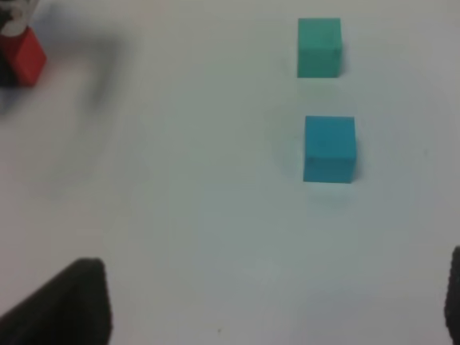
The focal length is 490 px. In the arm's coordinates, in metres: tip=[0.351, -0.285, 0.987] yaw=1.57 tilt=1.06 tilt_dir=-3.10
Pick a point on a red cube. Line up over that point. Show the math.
Red cube: at (24, 57)
Going straight down, the gripper lands: below the picture
Offset right in the picture: about -0.227 m
Offset up in the picture: about 0.311 m
Picture right, in the arm's axes = (cos(yaw), sin(yaw)) = (cos(1.57), sin(1.57)) = (0.001, 1.000)
Picture up, in the arm's axes = (-sin(yaw), cos(yaw)) = (-1.000, 0.001)
Move = offset right * picture right + offset up * picture up = -0.227 * (0.001, 1.000) + 0.311 * (-1.000, 0.001) = (-0.311, -0.227) m
New position = tip + move = (0.351, -0.285) + (-0.311, -0.227) = (0.040, -0.512) m
Length of the move = sqrt((-0.311)^2 + (-0.227)^2) = 0.385 m
Lined up to begin with (within 0.02 m)? 0.385 >= 0.02, so no
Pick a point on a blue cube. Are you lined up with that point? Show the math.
Blue cube: at (329, 148)
Going straight down, the gripper lands: below the picture
Offset right in the picture: about 0.047 m
Offset up in the picture: about 0.186 m
Picture right, in the arm's axes = (cos(yaw), sin(yaw)) = (cos(1.57), sin(1.57)) = (0.001, 1.000)
Picture up, in the arm's axes = (-sin(yaw), cos(yaw)) = (-1.000, 0.001)
Move = offset right * picture right + offset up * picture up = 0.047 * (0.001, 1.000) + 0.186 * (-1.000, 0.001) = (-0.186, 0.047) m
New position = tip + move = (0.351, -0.285) + (-0.186, 0.047) = (0.165, -0.238) m
Length of the move = sqrt((-0.186)^2 + 0.047^2) = 0.192 m
Lined up (within 0.02 m)? 0.192 >= 0.02, so no
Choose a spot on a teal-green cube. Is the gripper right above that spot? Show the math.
Teal-green cube: at (319, 47)
Going straight down, the gripper lands: below the picture
Offset right in the picture: about 0.050 m
Offset up in the picture: about 0.299 m
Picture right, in the arm's axes = (cos(yaw), sin(yaw)) = (cos(1.57), sin(1.57)) = (0.001, 1.000)
Picture up, in the arm's axes = (-sin(yaw), cos(yaw)) = (-1.000, 0.001)
Move = offset right * picture right + offset up * picture up = 0.050 * (0.001, 1.000) + 0.299 * (-1.000, 0.001) = (-0.299, 0.050) m
New position = tip + move = (0.351, -0.285) + (-0.299, 0.050) = (0.052, -0.235) m
Length of the move = sqrt((-0.299)^2 + 0.050^2) = 0.303 m
Lined up (within 0.02 m)? 0.303 >= 0.02, so no
